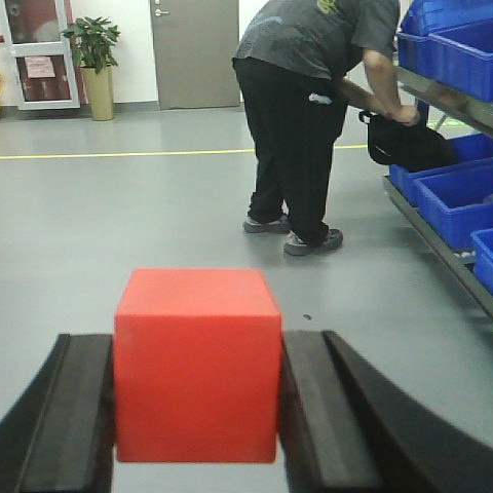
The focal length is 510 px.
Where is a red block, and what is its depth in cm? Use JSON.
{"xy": [198, 334], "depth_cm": 9.9}
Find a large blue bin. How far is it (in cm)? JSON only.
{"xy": [452, 194], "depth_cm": 197.0}
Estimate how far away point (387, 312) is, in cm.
180.5
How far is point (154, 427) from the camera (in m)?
0.104
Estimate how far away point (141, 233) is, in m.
2.509
